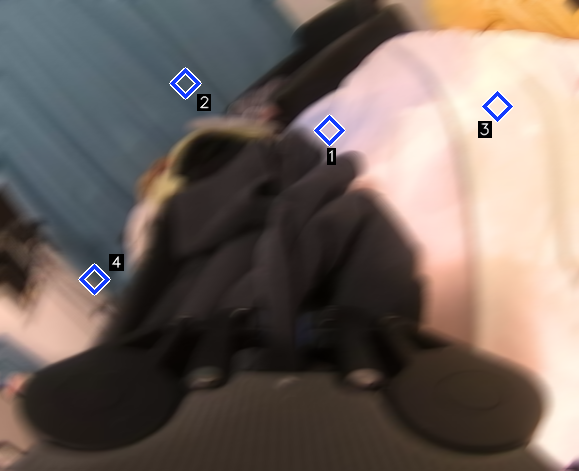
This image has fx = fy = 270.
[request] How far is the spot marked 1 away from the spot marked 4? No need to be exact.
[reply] ~126 cm
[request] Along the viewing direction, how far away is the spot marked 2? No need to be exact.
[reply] About 112 cm.
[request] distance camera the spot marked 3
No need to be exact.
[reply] Approximately 16 cm.
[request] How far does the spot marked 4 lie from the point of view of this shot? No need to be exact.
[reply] 103 cm, roughly.
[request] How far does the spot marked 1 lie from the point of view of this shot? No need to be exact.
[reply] It's about 30 cm away.
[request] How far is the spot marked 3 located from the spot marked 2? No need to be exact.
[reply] Somewhere around 134 cm.
